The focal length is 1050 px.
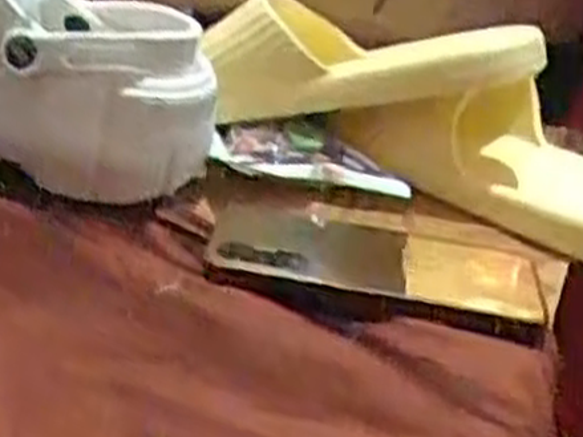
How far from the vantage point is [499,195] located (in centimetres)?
58.5

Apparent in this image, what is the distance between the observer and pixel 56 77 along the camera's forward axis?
0.53 metres

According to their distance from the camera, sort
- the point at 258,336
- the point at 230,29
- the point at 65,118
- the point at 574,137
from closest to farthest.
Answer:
1. the point at 258,336
2. the point at 65,118
3. the point at 230,29
4. the point at 574,137

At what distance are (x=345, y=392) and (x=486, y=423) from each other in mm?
59

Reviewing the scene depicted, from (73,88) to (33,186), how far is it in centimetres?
6.0

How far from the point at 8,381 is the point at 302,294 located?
0.14 meters

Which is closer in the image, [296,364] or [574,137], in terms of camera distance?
[296,364]

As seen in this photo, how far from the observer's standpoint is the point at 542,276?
1.796ft

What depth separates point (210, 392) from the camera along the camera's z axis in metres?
0.43

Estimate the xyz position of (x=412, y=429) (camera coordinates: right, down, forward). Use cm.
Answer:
(4.8, 8.5, 42.2)

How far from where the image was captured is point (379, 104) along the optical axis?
0.59 metres

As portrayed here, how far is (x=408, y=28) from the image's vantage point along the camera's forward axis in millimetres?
696

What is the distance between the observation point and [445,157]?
1.967 ft

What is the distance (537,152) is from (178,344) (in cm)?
30.6

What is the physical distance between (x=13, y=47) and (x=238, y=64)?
0.14 meters

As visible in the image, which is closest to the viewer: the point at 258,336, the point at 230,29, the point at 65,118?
the point at 258,336

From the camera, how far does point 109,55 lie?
523 mm

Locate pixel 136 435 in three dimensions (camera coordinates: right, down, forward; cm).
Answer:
(-6.0, 8.4, 40.3)

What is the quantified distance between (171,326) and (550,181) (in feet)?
1.03

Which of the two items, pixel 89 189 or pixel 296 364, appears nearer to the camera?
pixel 296 364

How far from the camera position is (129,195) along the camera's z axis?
0.55m

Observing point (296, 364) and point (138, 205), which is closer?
point (296, 364)

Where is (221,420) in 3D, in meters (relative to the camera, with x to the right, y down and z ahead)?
(-0.028, 0.080, 0.415)
